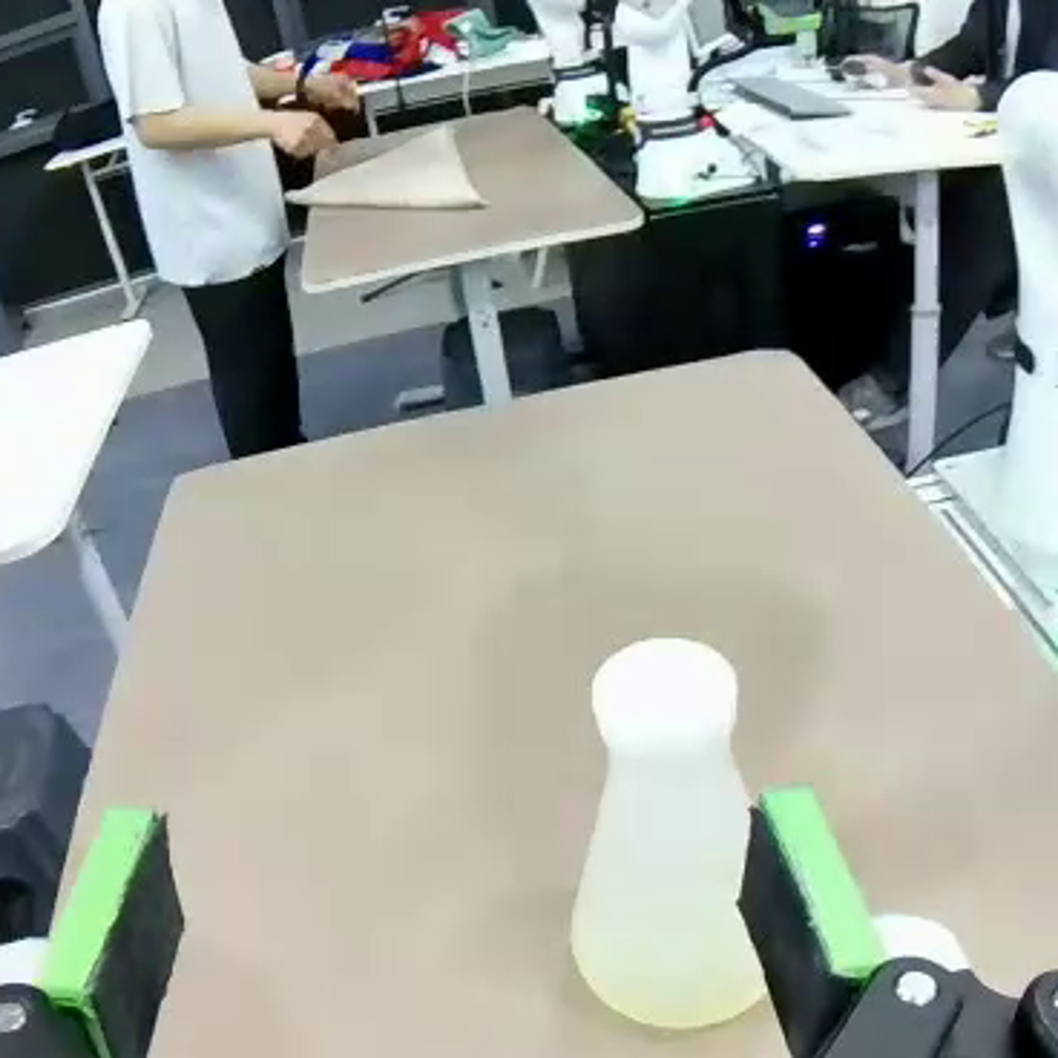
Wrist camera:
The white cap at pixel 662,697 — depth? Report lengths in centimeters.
The white cap at pixel 662,697 appears at a camera distance of 35.7 centimeters.
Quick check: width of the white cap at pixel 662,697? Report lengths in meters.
The white cap at pixel 662,697 has a width of 0.051 meters.
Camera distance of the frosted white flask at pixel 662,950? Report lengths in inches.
The frosted white flask at pixel 662,950 sits 15.7 inches from the camera.
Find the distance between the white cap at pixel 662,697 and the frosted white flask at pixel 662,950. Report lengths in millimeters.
The Euclidean distance from the white cap at pixel 662,697 to the frosted white flask at pixel 662,950 measures 122 millimeters.
